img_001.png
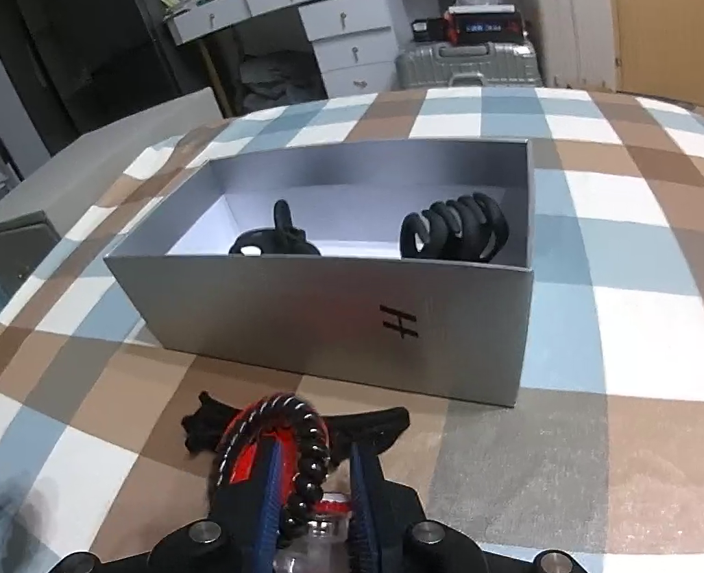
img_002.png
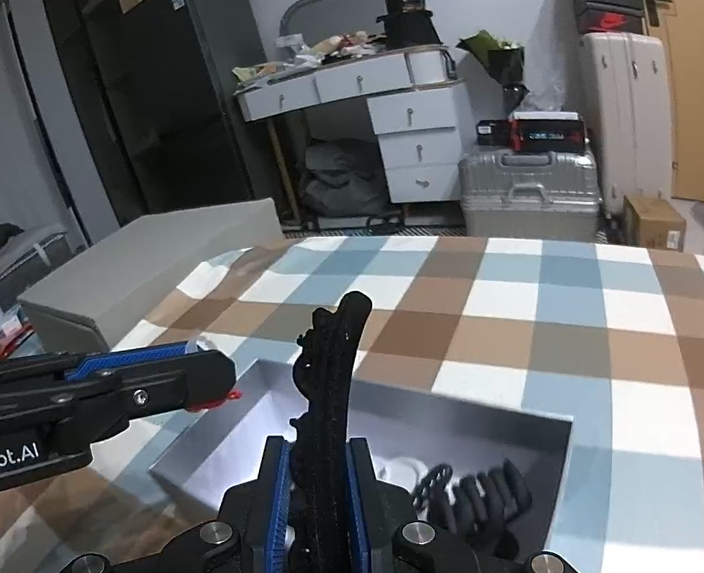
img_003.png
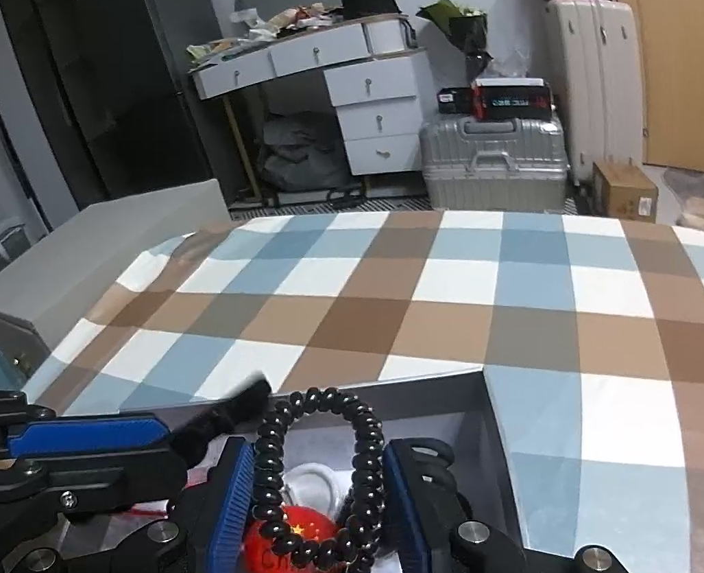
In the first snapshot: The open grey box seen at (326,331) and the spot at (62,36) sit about 2541 mm from each other.
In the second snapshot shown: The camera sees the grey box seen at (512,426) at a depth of 177 mm.
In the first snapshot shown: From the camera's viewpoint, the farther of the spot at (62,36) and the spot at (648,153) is the spot at (62,36).
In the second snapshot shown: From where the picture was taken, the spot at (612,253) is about 400 mm away.
